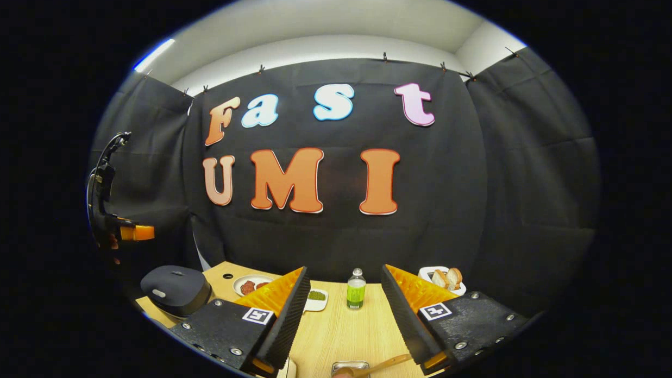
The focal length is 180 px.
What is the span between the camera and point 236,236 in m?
0.81

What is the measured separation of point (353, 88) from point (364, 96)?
0.07m

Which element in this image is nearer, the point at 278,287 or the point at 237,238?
the point at 278,287

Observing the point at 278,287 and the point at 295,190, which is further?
the point at 295,190

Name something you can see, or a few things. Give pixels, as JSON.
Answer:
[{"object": "wooden spoon", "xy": [385, 364]}, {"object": "rice cooker", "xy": [175, 289]}, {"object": "small metal holder", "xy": [350, 367]}, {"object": "bench", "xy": [339, 328]}]

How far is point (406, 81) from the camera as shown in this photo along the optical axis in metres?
0.67

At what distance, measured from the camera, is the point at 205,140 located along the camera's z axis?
781 millimetres

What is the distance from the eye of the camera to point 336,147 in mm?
714

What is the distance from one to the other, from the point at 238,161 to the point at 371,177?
658 millimetres

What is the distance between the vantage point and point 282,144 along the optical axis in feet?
2.43

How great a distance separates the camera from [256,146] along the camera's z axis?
2.485ft

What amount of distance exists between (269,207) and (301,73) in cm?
82.0

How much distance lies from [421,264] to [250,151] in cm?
102.7

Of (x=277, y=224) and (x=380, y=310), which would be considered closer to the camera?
(x=380, y=310)

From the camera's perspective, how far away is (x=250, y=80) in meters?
0.75

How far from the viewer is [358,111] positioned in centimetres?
70.0

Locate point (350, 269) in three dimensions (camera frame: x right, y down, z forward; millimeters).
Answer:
(63, 423, 721)

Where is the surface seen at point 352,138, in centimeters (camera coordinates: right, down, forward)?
(6.8, -24.2, 70.5)
